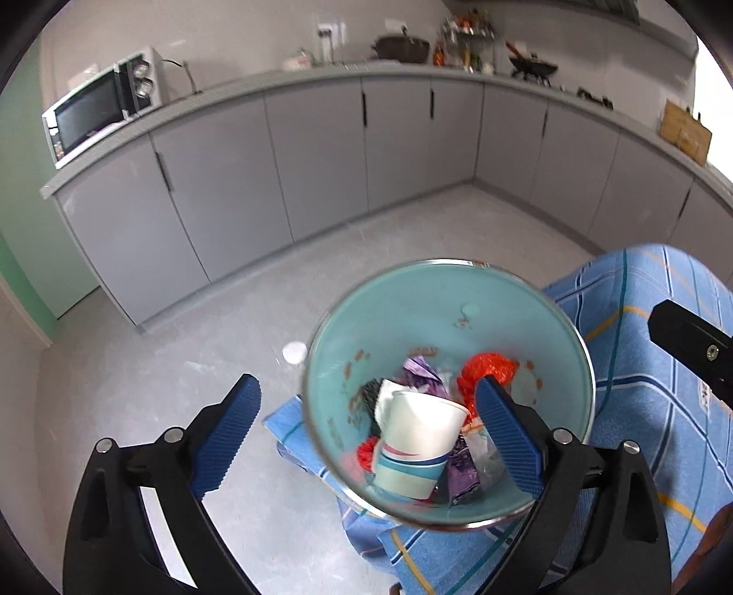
Input: Say the depth of the bin near x=451, y=293. [centimeters] Round it. Tell me briefly.
Output: 27 cm, roughly.
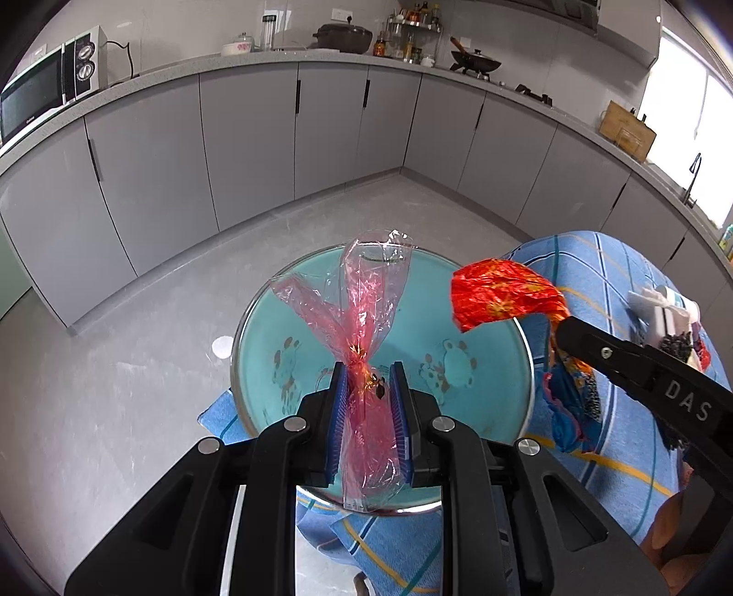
Input: Say the depth of the blue checked cloth near x=609, y=284. [centimeters] Round it. Tell me briefly.
Output: 26 cm, roughly.
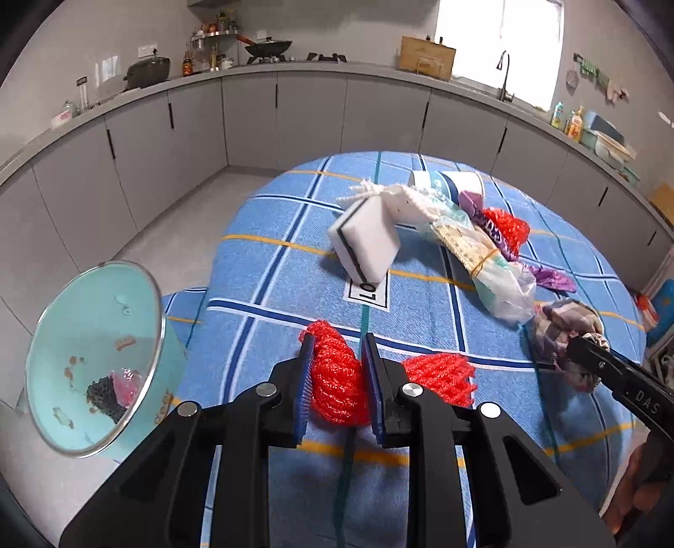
Input: Say the depth of the white sponge near x=371, y=245. [centimeters] Round it. Tell me briefly.
Output: 19 cm, roughly.
